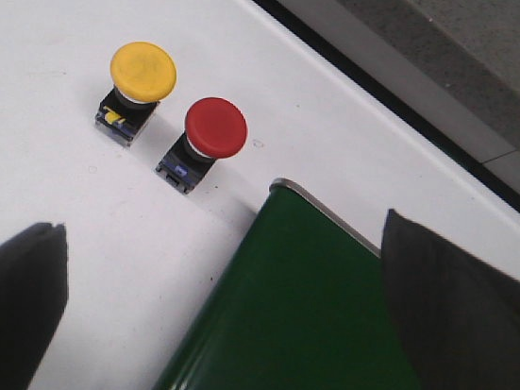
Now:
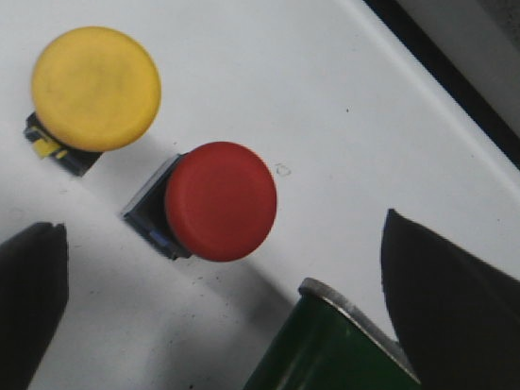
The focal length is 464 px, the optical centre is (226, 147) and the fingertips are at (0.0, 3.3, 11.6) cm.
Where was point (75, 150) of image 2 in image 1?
[131, 110]
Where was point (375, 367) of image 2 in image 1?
[322, 226]
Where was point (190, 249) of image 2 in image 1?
[200, 152]
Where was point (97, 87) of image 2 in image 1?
[144, 69]
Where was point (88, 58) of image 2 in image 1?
[137, 55]
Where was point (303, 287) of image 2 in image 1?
[273, 184]
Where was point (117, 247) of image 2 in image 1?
[155, 189]
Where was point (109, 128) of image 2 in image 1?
[151, 89]
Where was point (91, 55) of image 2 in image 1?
[139, 54]
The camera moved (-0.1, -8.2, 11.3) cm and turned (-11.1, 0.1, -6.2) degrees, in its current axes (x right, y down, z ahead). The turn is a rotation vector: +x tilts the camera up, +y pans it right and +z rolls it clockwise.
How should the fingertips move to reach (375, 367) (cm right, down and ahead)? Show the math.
Match in image 1: (322, 226)
Lens distortion: small
Corrected for the turn = (322, 226) rotated by (11.1, -0.1, 6.2) degrees = (316, 145)
Parallax in y = 145 - 367 = -222 px
Pixels from centre = 145 - 147 = -2 px
Depth = (focal length * move down - pixels from centre * move ahead) / parallax = (464 * (-8.2) - (-2) * 11.3) / (-222) = (-3804.8 - (-22.6)) / (-222) = -3782.2 / (-222) = 17.0 cm
Right of the camera = (x - centre x) * depth / focal length = (375 - 226) * 17.0 / 464 = 5.5 cm
Down from the camera = (y - centre y) * depth / focal length = (367 - 147) * 17.0 / 464 = 8.1 cm
From the fingertips = (right, down, depth) - fingertips = (5.5, 8.1, 17.0) - (0.0, 3.3, 11.6) = (5.5, 4.8, 5.4) cm
If I closed now, would that point be between the fingertips? no
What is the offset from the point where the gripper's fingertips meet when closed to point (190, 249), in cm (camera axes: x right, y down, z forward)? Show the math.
Match in image 1: (200, 152)
Lens distortion: small
Corrected for the turn = (200, 152) rotated by (11.1, -0.1, 6.2) degrees = (203, 58)
Parallax in y = 58 - 249 = -191 px
Pixels from centre = 58 - 147 = -89 px
Depth = (focal length * move down - pixels from centre * move ahead) / parallax = (464 * (-8.2) - (-89) * 11.3) / (-191) = (-3804.8 - (-1005.7)) / (-191) = -2799.1 / (-191) = 14.7 cm
Right of the camera = (x - centre x) * depth / focal length = (190 - 226) * 14.7 / 464 = -1.1 cm
Down from the camera = (y - centre y) * depth / focal length = (249 - 147) * 14.7 / 464 = 3.2 cm
From the fingertips = (right, down, depth) - fingertips = (-1.1, 3.2, 14.7) - (0.0, 3.3, 11.6) = (-1.1, -0.1, 3.1) cm
If I closed now, would that point be between the fingertips? no
